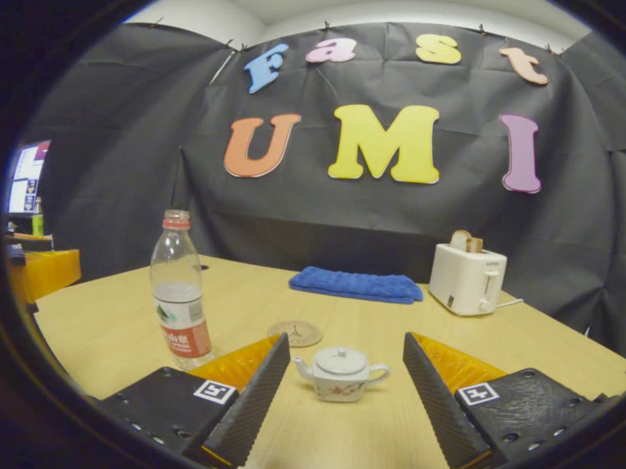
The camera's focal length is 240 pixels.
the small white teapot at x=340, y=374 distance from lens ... 192 millimeters
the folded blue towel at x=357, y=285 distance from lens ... 631 millimeters
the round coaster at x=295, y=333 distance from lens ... 370 millimeters
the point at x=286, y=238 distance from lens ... 815 millimeters
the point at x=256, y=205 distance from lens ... 850 millimeters
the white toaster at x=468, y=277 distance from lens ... 414 millimeters
